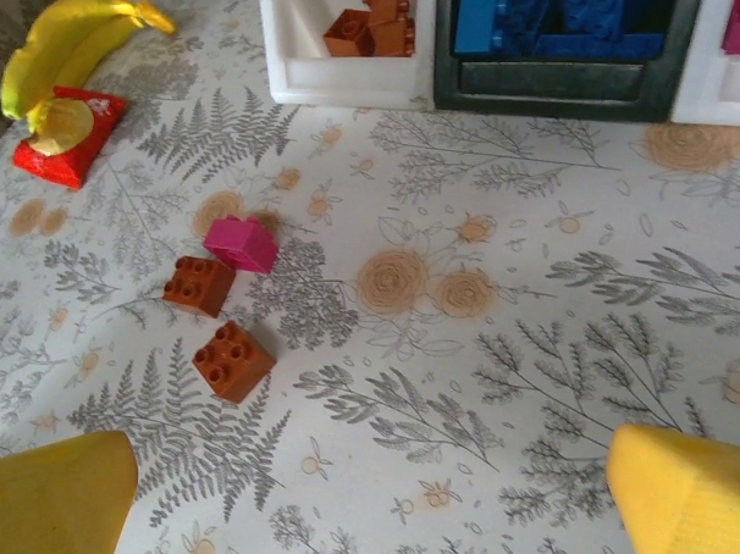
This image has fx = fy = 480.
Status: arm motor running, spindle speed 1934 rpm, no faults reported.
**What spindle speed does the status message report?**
The reported spindle speed is 1934 rpm.

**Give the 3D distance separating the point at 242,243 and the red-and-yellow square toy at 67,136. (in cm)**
around 25.9cm

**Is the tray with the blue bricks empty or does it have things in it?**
It has things in it

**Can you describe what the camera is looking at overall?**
A pale tabletop with a botanical print has a few loose toy bricks lying on it. Trays holding more bricks are lined up along the top edge, and a banana and a red packet sit at the upper left. Two yellow gripper fingers show at the bottom corners.

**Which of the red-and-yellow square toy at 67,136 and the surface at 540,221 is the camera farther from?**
the red-and-yellow square toy at 67,136

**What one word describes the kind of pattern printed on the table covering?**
Floral

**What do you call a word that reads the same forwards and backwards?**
A palindrome

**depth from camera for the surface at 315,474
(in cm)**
around 23.3cm

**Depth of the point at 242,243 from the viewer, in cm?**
around 27.4cm

